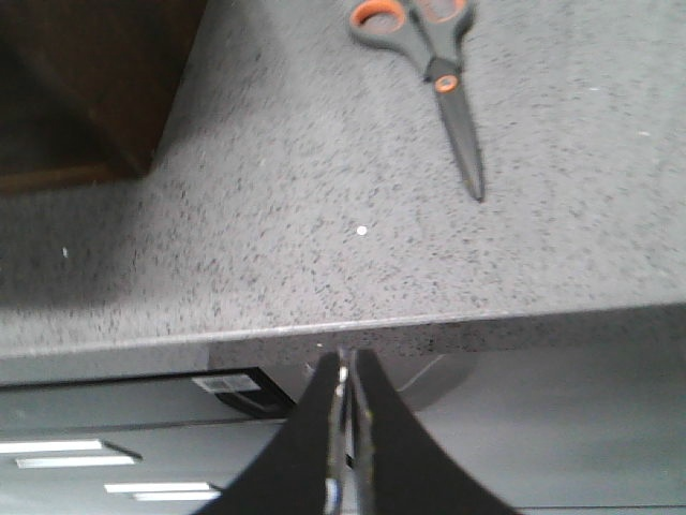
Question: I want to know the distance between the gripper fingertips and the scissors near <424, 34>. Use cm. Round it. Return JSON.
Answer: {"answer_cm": 27}

